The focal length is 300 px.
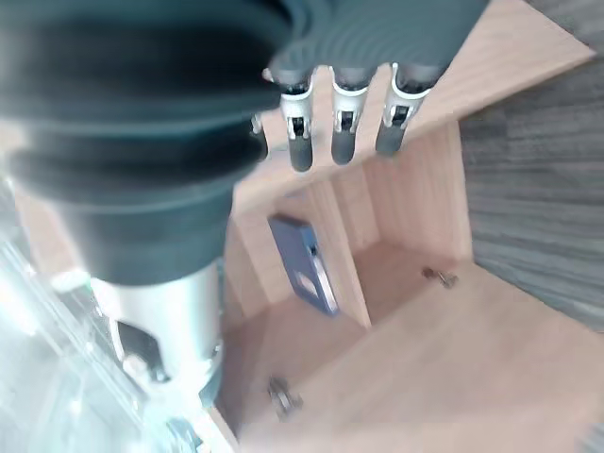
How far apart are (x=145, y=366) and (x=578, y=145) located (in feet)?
2.622

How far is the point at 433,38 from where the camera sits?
0.239 feet

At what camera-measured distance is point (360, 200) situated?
84.3cm

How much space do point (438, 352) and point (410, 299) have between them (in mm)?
139

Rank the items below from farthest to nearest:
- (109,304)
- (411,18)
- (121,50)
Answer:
(109,304), (411,18), (121,50)

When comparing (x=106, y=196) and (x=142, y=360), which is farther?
(x=142, y=360)

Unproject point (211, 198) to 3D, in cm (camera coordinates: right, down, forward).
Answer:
(-1.9, -1.0, 7.4)

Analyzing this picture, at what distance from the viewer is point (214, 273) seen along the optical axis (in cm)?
9.8

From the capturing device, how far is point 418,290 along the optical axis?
0.685 m

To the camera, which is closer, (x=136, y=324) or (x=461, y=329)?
(x=136, y=324)

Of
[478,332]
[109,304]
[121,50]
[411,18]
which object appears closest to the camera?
[121,50]

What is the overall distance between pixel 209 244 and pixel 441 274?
74.4 centimetres

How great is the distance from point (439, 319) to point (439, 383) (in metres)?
0.144

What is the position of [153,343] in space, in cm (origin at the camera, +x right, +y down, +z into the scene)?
(-4.5, 3.5, 10.0)

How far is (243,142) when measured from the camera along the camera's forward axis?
6.8cm

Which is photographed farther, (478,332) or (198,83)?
(478,332)

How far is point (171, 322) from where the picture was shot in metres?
0.095

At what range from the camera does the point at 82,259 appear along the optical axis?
0.078 metres

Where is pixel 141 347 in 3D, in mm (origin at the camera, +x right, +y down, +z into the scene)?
(-49, 36, 100)

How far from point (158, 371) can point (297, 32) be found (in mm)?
111

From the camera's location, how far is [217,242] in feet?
0.300

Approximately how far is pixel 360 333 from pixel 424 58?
0.585 metres

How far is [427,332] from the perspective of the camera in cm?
58.3
